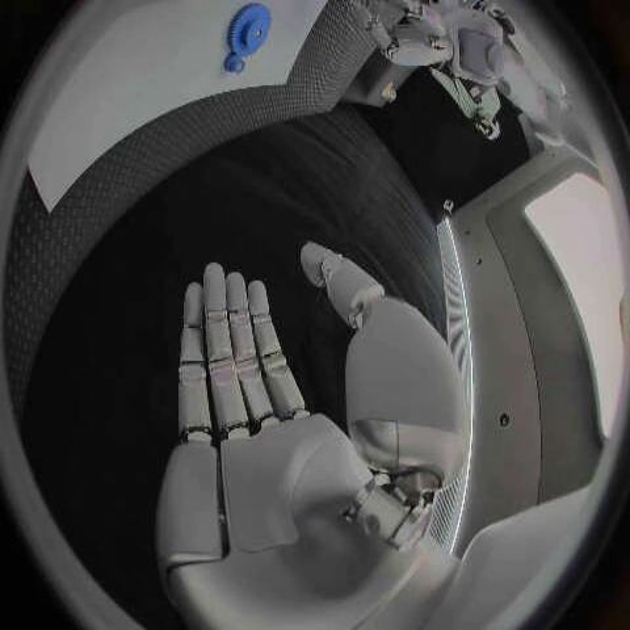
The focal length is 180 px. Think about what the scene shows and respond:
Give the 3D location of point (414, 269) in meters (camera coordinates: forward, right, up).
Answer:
(1.431, 0.943, 0.337)

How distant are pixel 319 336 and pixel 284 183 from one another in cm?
66.2

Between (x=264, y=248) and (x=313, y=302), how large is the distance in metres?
0.262

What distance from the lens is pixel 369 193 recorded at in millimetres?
1332

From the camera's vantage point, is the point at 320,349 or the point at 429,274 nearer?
the point at 320,349

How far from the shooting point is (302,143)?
40.45 inches

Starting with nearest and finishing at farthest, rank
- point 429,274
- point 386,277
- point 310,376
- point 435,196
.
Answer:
1. point 310,376
2. point 386,277
3. point 429,274
4. point 435,196

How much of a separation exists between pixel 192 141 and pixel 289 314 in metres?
0.526

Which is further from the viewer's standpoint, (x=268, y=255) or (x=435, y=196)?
(x=435, y=196)

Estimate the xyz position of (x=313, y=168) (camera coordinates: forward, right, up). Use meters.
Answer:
(1.005, 0.017, 0.769)

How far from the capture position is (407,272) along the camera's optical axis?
133.6 centimetres

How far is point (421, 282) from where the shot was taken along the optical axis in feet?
4.821

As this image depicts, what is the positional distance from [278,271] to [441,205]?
3.342m

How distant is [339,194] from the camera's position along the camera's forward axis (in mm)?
1076

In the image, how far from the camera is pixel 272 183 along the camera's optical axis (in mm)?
785

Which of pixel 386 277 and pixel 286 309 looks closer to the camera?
pixel 286 309

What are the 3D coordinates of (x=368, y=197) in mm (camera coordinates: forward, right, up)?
(1297, 477, 784)

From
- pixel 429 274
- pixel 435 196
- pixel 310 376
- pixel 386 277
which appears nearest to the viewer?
pixel 310 376

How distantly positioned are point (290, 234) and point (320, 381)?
520 mm

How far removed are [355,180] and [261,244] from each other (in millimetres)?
1049

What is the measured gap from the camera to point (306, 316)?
69.0cm

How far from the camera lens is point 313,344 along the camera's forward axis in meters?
0.672

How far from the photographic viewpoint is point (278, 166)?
84.4 centimetres
